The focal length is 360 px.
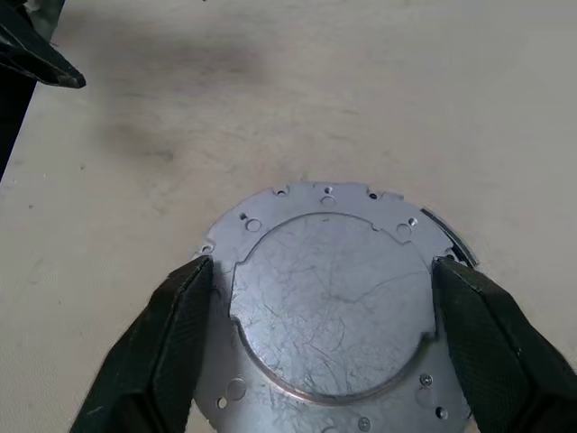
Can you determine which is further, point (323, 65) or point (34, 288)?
point (323, 65)

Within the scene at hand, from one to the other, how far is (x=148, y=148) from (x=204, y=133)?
0.03 metres

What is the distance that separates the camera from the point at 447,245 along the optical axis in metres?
0.10

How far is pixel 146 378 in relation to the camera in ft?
0.20

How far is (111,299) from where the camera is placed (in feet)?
0.45

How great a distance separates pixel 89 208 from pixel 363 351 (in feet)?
0.45

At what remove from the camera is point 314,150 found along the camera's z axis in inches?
7.06

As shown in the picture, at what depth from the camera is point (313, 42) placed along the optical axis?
0.23 metres

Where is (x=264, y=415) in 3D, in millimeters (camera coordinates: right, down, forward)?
(-4, 46, 81)

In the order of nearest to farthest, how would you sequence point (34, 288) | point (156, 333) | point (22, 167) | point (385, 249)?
point (156, 333), point (385, 249), point (34, 288), point (22, 167)

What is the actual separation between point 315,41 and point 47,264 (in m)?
0.20

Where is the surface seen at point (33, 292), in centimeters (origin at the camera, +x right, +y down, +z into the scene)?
(-9.8, 3.1, 13.9)

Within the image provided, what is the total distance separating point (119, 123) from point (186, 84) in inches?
1.80

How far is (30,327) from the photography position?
131 millimetres

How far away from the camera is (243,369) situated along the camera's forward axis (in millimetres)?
87

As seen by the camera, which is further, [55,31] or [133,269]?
[55,31]

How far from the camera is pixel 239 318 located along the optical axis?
9.3 centimetres

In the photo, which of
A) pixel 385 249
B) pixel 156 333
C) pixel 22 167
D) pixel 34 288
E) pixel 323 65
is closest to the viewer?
pixel 156 333

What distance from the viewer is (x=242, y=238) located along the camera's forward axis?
0.352 feet

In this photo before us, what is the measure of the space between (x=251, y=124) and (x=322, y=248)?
0.11 metres

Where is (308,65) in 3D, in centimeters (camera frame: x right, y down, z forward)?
(1.6, -9.3, 22.0)

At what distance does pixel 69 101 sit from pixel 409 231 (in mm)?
203

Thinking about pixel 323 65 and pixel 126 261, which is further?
pixel 323 65
